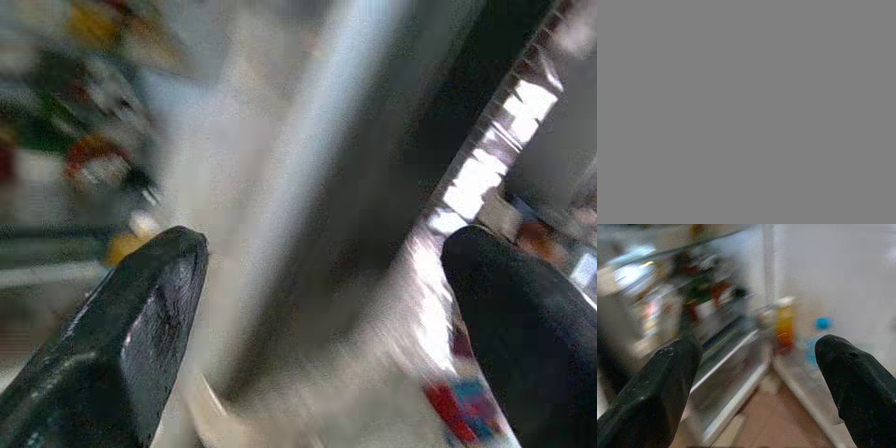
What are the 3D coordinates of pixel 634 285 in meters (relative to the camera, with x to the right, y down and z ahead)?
(-0.311, -0.141, 0.522)

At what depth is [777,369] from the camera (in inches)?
41.33

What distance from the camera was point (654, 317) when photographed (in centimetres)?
56.9

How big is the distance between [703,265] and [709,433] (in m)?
0.673

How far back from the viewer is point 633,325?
0.384 metres

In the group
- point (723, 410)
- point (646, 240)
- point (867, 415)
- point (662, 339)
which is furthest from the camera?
point (723, 410)

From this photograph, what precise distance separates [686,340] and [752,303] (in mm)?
790

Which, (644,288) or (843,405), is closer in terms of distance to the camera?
(843,405)

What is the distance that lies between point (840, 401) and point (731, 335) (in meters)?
0.763

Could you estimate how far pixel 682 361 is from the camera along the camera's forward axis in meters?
0.076

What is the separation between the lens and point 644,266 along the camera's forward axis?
0.535 meters

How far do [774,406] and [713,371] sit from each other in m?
0.422

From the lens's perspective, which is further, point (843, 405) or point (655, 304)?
point (655, 304)

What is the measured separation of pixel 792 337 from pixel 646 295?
1.493 feet

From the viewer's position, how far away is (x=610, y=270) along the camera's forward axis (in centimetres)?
32.0

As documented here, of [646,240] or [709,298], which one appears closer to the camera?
[646,240]

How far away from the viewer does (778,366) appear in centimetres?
104.1

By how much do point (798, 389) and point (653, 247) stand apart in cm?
86.8

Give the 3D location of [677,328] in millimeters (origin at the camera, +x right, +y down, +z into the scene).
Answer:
(-235, -27, 636)

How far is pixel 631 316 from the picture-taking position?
0.374m

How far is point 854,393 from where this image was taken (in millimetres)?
70

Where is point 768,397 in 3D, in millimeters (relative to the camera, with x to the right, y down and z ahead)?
(104, 310, 973)

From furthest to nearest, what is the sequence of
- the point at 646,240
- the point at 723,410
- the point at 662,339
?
the point at 723,410 → the point at 662,339 → the point at 646,240
